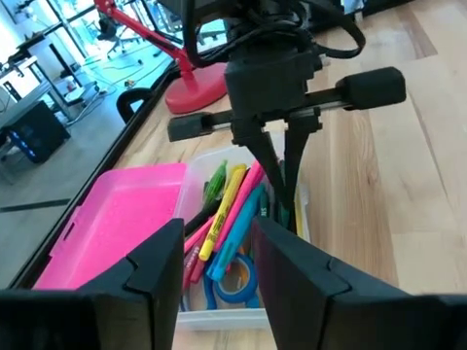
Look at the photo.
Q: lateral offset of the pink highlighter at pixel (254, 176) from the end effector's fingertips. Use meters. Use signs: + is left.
-0.056
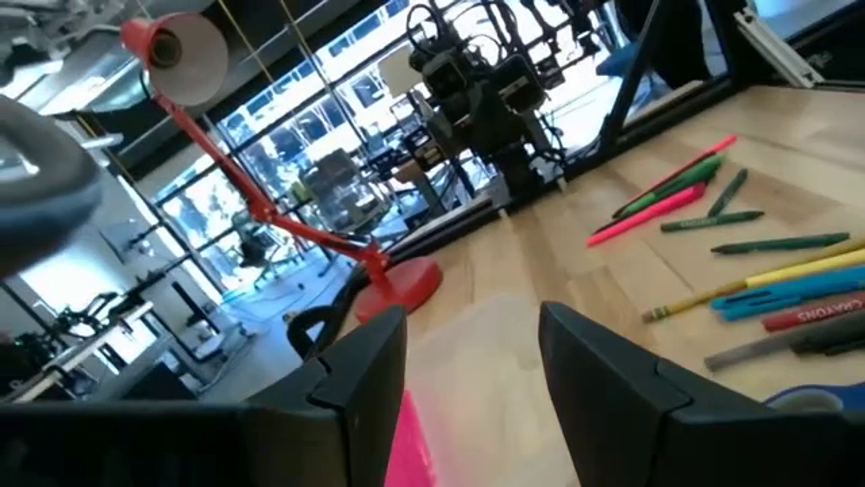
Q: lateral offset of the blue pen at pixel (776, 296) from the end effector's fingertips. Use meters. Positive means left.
-0.218
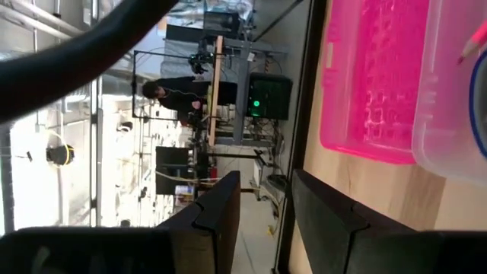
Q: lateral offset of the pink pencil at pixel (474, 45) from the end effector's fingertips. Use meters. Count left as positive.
-0.117
